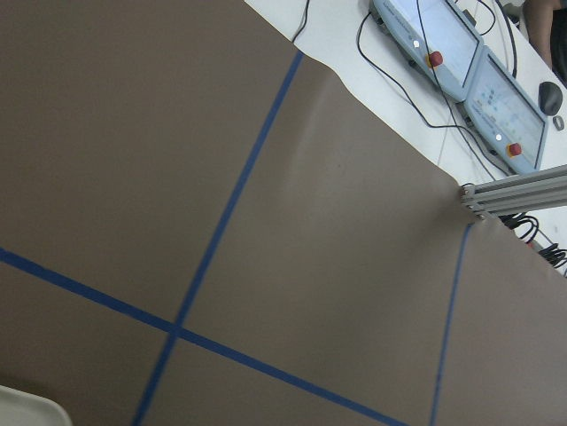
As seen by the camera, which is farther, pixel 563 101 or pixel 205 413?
pixel 563 101

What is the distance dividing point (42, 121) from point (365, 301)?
431 millimetres

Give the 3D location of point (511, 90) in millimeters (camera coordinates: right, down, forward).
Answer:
(564, -308, 1018)

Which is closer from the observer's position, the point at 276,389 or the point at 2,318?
the point at 2,318

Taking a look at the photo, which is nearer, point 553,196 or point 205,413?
point 205,413

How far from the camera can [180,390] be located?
0.413 meters

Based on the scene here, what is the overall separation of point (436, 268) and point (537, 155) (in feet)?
1.974

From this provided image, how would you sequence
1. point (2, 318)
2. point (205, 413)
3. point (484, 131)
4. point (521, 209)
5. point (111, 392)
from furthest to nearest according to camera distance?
point (484, 131) → point (521, 209) → point (205, 413) → point (111, 392) → point (2, 318)

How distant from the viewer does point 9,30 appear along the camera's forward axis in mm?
380

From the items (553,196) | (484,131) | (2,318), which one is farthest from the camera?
(484,131)

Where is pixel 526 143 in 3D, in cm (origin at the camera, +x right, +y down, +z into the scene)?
(59.9, -17.8, 101.5)

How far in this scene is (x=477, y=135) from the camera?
949 mm

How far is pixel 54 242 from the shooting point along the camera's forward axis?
14.73 inches

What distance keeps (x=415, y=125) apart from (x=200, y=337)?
0.624 m

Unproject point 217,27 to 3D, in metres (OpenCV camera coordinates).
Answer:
(-0.081, -0.229, 0.500)

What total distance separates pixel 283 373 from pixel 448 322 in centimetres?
30.6

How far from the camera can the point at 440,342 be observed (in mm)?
626

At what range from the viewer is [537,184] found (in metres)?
0.601

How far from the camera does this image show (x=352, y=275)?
55.4 centimetres

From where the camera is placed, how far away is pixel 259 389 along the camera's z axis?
45.8 centimetres

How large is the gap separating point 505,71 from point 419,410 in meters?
0.840

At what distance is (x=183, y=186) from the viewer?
44.8 cm

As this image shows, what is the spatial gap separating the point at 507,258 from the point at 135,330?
65.8cm
